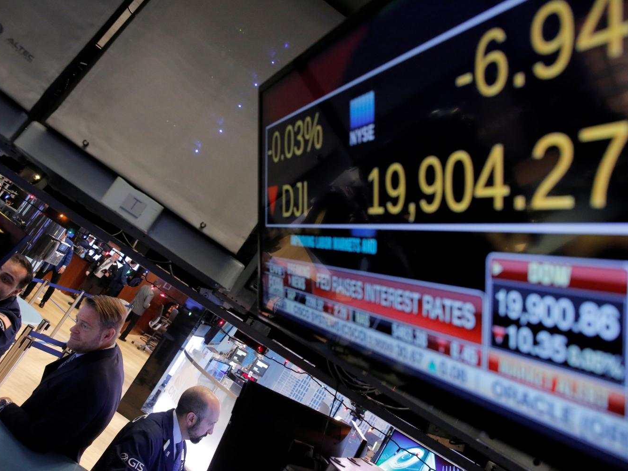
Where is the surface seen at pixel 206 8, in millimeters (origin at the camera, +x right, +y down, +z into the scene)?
(-593, -1251, 2683)

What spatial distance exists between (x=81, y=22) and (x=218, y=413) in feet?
10.8

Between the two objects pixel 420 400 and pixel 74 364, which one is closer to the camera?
pixel 420 400

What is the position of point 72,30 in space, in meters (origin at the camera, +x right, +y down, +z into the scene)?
(-1.31, -1.11, 2.62)

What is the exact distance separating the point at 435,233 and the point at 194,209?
5.91 ft

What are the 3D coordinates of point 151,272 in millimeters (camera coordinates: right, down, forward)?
(-1047, 235, 3125)

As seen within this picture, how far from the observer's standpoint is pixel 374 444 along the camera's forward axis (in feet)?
20.7

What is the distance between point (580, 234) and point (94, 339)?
3.10 meters

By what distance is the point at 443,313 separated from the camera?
46.1 inches

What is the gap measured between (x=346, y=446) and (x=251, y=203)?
181 cm

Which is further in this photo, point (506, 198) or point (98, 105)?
point (98, 105)

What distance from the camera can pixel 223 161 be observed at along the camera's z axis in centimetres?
271

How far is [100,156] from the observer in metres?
2.66

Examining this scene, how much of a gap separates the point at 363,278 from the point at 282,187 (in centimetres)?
63

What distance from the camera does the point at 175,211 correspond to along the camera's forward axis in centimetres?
270

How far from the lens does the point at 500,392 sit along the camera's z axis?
1049mm

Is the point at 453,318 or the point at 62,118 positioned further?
the point at 62,118

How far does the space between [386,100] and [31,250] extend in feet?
32.9

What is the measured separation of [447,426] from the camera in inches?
87.4

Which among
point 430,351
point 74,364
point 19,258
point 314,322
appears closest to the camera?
point 430,351

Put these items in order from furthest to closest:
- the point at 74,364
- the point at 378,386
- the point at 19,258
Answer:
the point at 19,258 > the point at 74,364 > the point at 378,386

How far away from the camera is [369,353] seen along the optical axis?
1442 millimetres

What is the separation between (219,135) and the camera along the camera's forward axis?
269 centimetres
